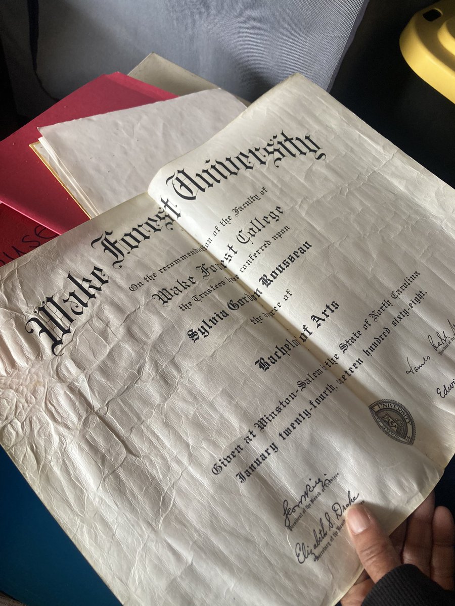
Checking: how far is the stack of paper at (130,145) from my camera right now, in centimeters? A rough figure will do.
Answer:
65 cm
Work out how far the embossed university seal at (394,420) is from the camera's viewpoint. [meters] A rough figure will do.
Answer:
0.50 m
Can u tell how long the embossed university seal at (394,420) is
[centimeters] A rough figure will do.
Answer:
4 cm
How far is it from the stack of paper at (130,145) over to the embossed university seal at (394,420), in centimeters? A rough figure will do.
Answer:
38 cm
